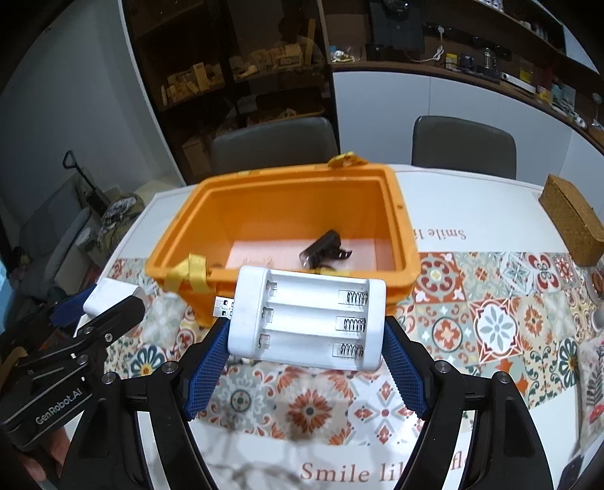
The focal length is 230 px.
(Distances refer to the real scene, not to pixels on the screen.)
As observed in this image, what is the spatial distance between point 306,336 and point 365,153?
3.174ft

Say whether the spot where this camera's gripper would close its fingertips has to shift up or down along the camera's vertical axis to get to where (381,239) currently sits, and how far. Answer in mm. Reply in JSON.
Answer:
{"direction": "up", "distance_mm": 64}

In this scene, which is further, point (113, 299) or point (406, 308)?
point (406, 308)

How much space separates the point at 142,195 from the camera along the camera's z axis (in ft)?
4.292

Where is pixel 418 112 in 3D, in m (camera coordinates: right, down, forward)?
(0.460, -0.604, 0.728)

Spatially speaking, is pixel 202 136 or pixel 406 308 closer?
pixel 406 308

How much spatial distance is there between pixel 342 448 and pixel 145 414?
30.2 centimetres

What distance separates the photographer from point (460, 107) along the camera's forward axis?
664 millimetres

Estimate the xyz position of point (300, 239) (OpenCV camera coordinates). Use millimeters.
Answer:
(-8, -36, 404)

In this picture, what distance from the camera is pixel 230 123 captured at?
104.0cm

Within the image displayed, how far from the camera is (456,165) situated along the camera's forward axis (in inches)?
20.21

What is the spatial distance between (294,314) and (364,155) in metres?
0.964

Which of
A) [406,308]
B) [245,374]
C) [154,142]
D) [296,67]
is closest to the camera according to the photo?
[245,374]

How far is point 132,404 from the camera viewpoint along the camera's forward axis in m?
0.053

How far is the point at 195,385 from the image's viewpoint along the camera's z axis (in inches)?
2.50

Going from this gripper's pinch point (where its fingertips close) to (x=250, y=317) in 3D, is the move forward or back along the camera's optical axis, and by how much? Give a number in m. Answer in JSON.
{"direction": "back", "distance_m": 0.027}

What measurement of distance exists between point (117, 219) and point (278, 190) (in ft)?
4.315

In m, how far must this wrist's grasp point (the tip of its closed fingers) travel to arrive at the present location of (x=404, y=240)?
0.127

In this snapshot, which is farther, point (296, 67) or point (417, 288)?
point (296, 67)

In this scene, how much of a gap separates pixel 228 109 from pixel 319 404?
1763 mm

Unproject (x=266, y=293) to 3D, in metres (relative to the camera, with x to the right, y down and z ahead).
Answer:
(-0.019, 0.016, 0.109)

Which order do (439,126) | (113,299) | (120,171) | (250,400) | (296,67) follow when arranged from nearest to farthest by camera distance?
(113,299) < (250,400) < (439,126) < (296,67) < (120,171)

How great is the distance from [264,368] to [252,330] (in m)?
0.219

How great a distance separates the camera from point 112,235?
1002 millimetres

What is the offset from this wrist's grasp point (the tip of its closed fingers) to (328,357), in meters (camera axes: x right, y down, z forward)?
(0.010, 0.011, -0.024)

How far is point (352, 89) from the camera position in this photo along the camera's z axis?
69.3 cm

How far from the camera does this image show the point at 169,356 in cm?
30.8
